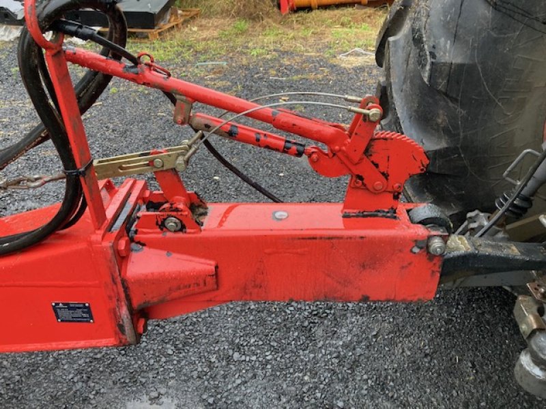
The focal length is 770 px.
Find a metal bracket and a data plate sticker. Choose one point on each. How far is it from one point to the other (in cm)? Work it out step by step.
Metal bracket: pixel (141, 163), depth ~ 197.7 cm
Data plate sticker: pixel (72, 312), depth ~ 200.9 cm
Difference across the image ~ 42.9 cm
Depth difference = 200.9 - 197.7 = 3.2 cm
Straight-line distance = sqrt(difference across the image**2 + depth difference**2) = sqrt(42.9**2 + 3.2**2) = 43.0 cm
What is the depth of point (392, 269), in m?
1.989
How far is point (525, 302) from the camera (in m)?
2.014
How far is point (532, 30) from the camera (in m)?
1.959
